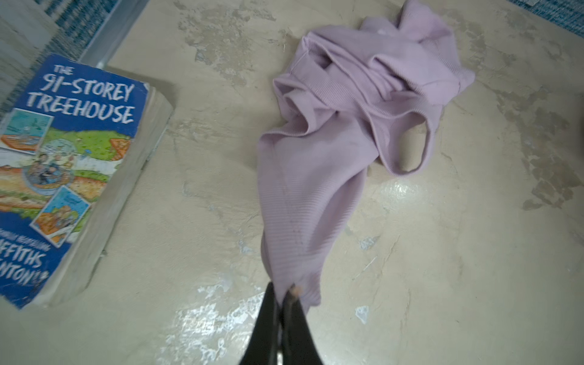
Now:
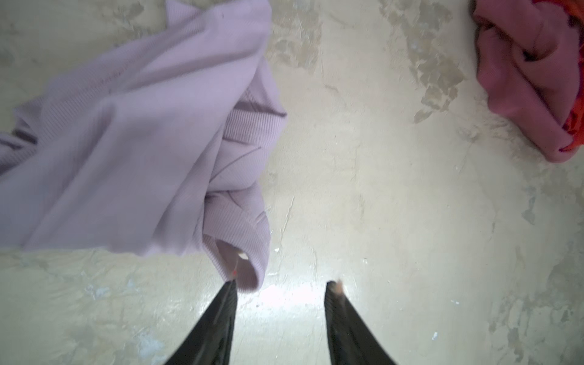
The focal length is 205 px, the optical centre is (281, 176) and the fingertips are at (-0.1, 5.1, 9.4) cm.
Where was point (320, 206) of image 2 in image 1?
[421, 252]
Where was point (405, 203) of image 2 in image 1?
[506, 283]
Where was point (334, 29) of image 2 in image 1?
[455, 112]
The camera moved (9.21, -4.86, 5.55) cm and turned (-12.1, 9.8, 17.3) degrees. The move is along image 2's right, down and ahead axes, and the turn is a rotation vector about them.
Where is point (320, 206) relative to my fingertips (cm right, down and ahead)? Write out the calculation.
In image 1: (421, 252)
Lens distortion: small
Corrected for the turn = (421, 252) rotated by (12.1, -9.8, -17.3) degrees = (379, 168)
Parallax in x = 379 − 320 = 59 px
Pixels from centre = 379 − 281 = 98 px
Depth = (focal length × move right − pixels from centre × move ahead) ÷ parallax = (205 × 9.21 − 98 × 5.55) ÷ 59 = (1888.05 − 543.9) ÷ 59 = 1344.15 ÷ 59 = 22.8 cm
Right of the camera ≈ 4.3 cm
Down from the camera ≈ 3.1 cm
Offset = (right, down, depth) − fingertips = (4.3, 3.1, 22.8) − (-0.1, 5.1, 9.4) = (4.4, -2.0, 13.4) cm
Between the fingers? no
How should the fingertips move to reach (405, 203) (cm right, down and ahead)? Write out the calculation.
In image 1: (506, 283)
Lens distortion: small
Corrected for the turn = (506, 283) rotated by (12.1, -9.8, -17.3) degrees = (444, 170)
Parallax in x = 444 − 405 = 39 px
Pixels from centre = 444 − 281 = 163 px
Depth = (focal length × move right − pixels from centre × move ahead) ÷ parallax = (205 × 9.21 − 163 × 5.55) ÷ 39 = (1888.05 − 904.65) ÷ 39 = 983.4 ÷ 39 = 25.2 cm
Right of the camera ≈ 15.2 cm
Down from the camera ≈ 3.1 cm
Offset = (right, down, depth) − fingertips = (15.2, 3.1, 25.2) − (-0.1, 5.1, 9.4) = (15.3, -2.0, 15.8) cm
Between the fingers? no
